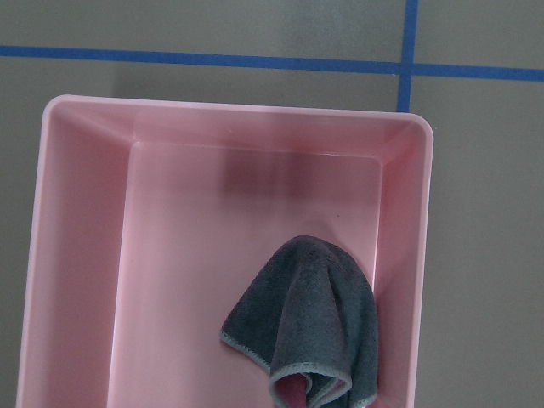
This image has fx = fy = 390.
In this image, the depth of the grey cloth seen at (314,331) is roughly 26.0 centimetres.
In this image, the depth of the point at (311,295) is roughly 27.6 centimetres.
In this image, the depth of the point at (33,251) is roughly 25.2 centimetres.
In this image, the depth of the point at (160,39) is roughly 35.9 centimetres.
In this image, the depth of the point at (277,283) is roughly 32.1 centimetres.
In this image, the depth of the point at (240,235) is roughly 34.2 centimetres.
